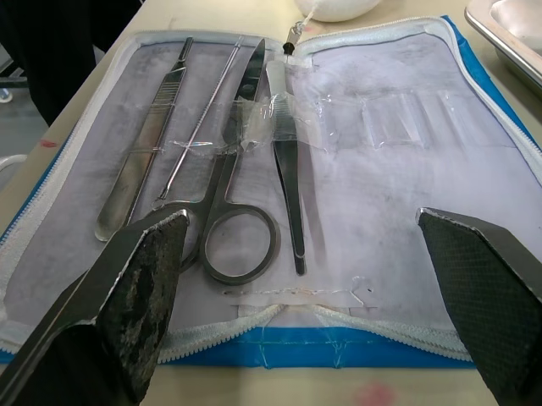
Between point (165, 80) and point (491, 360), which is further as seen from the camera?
point (165, 80)

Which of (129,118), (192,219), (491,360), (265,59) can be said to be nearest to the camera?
(491,360)

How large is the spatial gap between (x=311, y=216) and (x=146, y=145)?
0.068m

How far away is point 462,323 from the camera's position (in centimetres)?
7.5

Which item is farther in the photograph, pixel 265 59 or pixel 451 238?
pixel 265 59

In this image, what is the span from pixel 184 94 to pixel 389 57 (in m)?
0.097

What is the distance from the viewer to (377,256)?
0.096 metres

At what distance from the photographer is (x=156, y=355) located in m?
0.074

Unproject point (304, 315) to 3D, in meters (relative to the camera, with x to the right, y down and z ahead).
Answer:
(0.008, 0.030, 0.085)

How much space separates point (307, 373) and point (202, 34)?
17.2 centimetres

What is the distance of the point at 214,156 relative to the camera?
119 millimetres

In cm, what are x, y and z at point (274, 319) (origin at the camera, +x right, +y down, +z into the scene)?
(0.1, 3.1, 8.4)

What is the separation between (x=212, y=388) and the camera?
0.076 meters

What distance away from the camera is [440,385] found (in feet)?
0.245

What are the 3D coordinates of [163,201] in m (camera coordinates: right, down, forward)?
(-0.035, 0.001, 0.107)

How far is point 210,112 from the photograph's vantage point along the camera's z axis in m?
0.136

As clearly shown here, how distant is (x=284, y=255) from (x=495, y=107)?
10.5 cm

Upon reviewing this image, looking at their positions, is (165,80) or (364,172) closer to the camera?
(364,172)

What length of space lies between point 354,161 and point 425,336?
0.196 feet

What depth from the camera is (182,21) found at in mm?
217

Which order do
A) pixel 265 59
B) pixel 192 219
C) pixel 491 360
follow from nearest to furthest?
pixel 491 360 → pixel 192 219 → pixel 265 59

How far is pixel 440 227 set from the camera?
0.283 feet

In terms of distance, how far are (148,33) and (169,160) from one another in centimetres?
10.3
